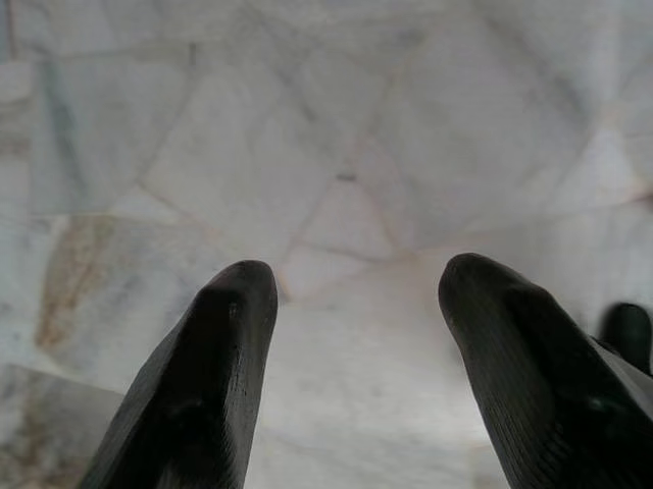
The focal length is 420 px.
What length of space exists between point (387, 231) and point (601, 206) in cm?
32.4

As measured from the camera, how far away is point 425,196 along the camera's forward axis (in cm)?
66.4

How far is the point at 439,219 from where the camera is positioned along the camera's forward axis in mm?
658

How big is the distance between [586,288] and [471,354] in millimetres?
642

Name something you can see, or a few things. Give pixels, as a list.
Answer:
- tiled floor (337, 122)

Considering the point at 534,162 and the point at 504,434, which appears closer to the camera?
the point at 504,434

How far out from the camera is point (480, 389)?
84mm

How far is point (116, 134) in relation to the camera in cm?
83.3

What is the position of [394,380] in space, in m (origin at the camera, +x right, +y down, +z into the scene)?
(0.102, 0.220, 0.659)

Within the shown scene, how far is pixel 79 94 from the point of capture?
2.796 ft

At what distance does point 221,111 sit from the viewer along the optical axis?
79.4 centimetres

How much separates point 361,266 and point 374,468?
12.72 inches

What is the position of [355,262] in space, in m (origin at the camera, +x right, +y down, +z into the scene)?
(0.041, 0.032, 0.680)

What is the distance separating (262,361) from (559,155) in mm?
681

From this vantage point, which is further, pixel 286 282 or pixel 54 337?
pixel 54 337

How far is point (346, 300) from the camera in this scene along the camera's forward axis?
0.681m

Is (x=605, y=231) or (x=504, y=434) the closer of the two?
(x=504, y=434)

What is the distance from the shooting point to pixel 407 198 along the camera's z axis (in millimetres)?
669
